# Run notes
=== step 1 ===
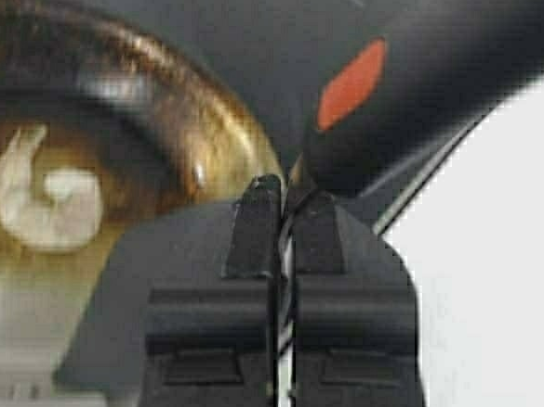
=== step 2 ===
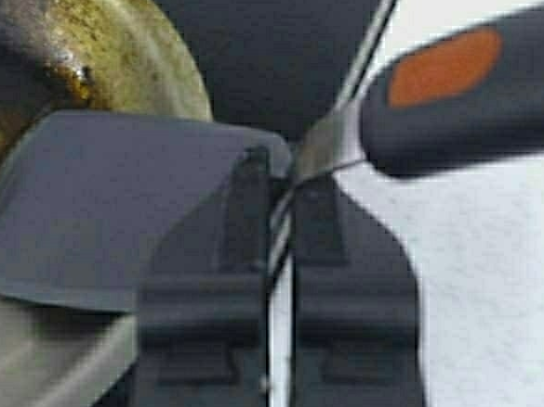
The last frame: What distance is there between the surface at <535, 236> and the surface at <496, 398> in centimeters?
6.3 cm
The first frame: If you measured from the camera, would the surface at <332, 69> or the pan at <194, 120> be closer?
the pan at <194, 120>
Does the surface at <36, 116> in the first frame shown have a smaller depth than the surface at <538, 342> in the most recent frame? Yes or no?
no
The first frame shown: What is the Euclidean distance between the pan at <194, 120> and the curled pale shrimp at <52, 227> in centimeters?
8.8 cm
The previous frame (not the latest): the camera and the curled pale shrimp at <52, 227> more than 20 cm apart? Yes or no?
yes
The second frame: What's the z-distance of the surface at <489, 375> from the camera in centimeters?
20.5 cm
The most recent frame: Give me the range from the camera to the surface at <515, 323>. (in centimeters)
21.1 cm
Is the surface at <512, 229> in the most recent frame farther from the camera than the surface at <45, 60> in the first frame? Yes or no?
no
